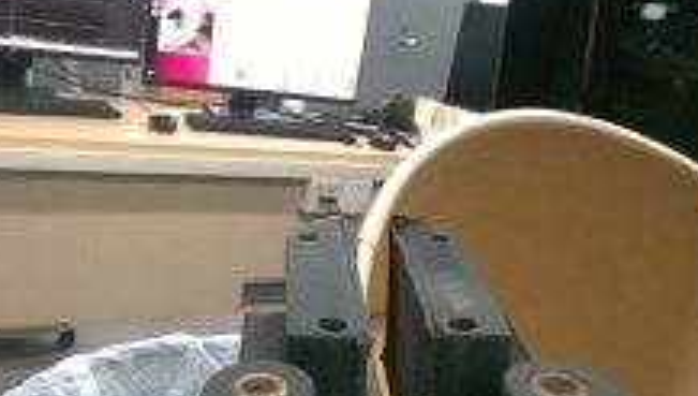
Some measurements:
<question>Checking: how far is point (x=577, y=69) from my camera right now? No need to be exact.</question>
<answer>around 61 inches</answer>
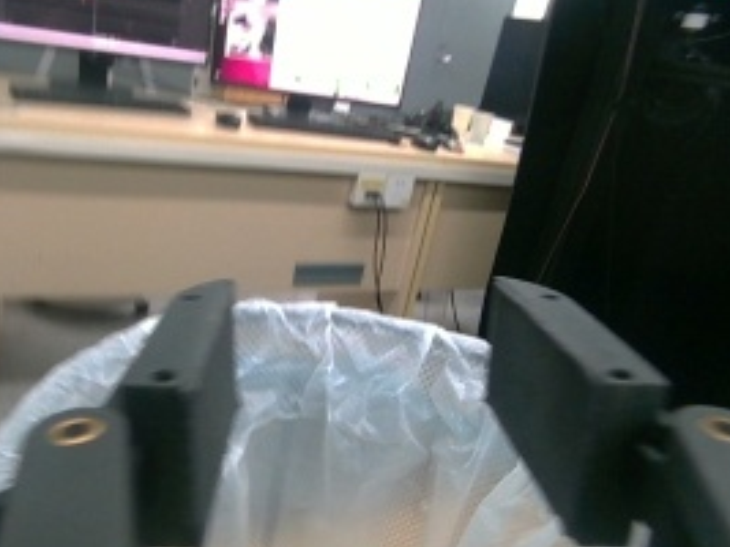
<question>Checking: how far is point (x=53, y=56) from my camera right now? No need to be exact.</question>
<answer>around 66 inches</answer>
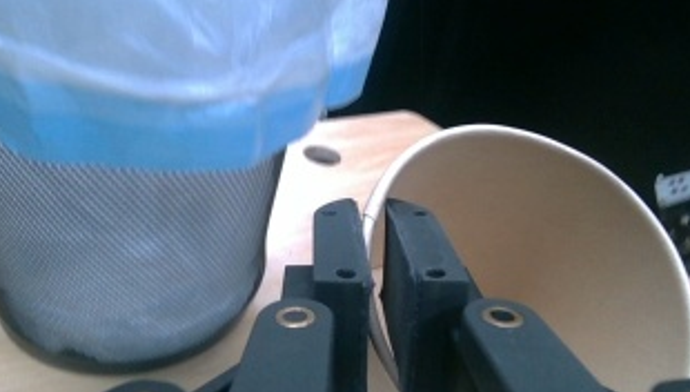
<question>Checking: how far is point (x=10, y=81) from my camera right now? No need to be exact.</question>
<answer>around 6 inches</answer>
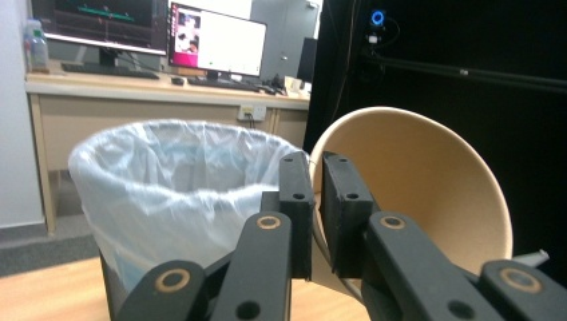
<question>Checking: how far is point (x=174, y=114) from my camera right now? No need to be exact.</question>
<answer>around 60 inches</answer>
